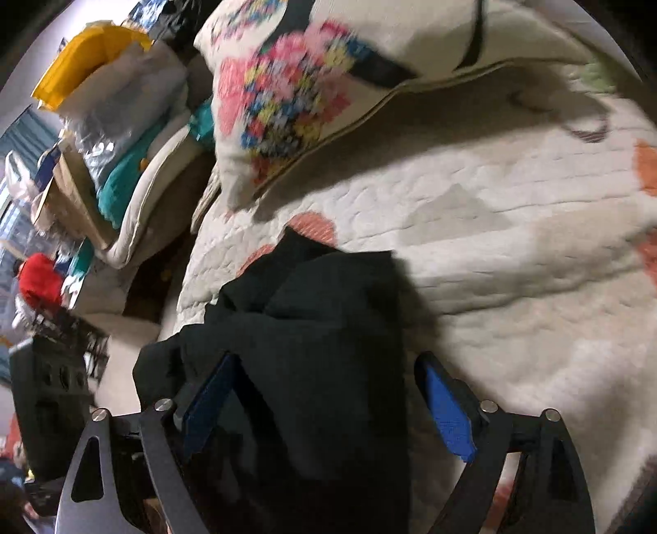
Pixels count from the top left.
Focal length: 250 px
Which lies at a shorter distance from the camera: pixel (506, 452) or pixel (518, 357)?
Comparing pixel (506, 452) and pixel (518, 357), the smaller distance from the camera belongs to pixel (506, 452).
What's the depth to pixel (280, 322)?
By my estimate, pixel (280, 322) is 11.1 centimeters from the camera.
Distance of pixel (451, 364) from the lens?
The depth of pixel (451, 364) is 11.9 centimeters.
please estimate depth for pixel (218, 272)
Measured from the camera, pixel (218, 272) is 24.2 centimeters away.
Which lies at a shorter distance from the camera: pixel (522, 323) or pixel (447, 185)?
Of the two, pixel (522, 323) and pixel (447, 185), the one nearest the camera is pixel (522, 323).
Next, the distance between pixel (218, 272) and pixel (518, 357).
As the crow flies, pixel (218, 272) to pixel (518, 357) is 25.9 centimeters.
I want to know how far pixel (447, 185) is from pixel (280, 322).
The distance separating pixel (447, 185) and pixel (280, 322) is roughly 14.4 centimeters.
